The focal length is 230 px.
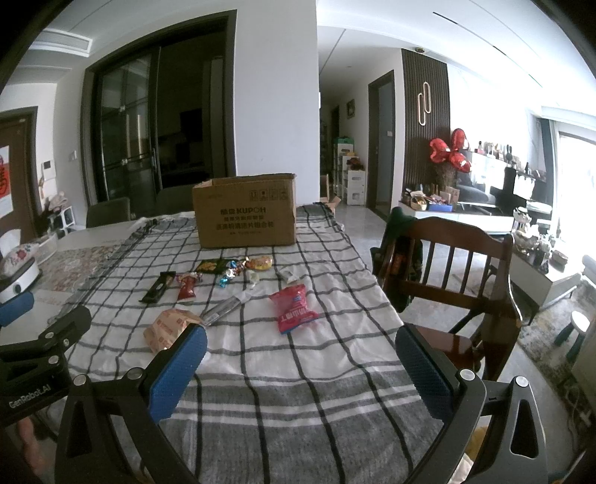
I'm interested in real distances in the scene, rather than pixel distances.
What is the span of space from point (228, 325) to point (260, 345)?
5.9cm

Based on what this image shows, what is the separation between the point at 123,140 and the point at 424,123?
3.01 meters

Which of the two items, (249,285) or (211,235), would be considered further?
(211,235)

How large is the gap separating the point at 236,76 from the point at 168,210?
1.10 m

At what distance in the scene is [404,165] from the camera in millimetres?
2277

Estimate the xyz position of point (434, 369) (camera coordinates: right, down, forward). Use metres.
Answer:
(0.050, 0.042, 0.068)

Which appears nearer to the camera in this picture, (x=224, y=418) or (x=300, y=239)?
(x=224, y=418)

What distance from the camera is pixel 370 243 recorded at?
7.592 ft

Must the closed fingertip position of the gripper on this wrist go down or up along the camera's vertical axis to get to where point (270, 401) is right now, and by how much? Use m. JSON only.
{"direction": "down", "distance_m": 0.105}

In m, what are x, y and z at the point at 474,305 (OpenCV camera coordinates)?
(0.459, 0.130, 0.474)

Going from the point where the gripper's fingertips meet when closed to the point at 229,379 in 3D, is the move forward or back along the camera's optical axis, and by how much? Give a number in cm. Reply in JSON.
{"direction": "forward", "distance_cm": 8.0}

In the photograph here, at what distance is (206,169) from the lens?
163.8 centimetres

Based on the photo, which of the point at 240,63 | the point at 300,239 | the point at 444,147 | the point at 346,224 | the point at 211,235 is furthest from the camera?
the point at 346,224

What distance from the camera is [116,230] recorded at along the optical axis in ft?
2.42

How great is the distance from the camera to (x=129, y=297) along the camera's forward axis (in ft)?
1.11

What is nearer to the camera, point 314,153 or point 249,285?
point 249,285

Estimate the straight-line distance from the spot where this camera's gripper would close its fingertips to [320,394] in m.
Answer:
0.12

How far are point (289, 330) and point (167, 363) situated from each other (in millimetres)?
221

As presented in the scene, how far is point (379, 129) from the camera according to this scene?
3.04 metres

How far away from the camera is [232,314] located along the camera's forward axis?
0.32 m

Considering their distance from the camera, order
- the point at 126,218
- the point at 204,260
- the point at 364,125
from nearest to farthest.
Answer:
1. the point at 204,260
2. the point at 126,218
3. the point at 364,125

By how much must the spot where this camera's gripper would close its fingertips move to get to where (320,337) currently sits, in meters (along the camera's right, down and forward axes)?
(0.022, 0.065, 0.145)

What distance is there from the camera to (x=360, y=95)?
3135 millimetres

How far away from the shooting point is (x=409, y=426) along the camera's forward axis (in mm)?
156

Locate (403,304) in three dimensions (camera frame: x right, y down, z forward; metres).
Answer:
(0.284, 0.134, 0.589)

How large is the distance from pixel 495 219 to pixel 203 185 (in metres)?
3.28

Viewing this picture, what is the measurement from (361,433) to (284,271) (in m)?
0.30
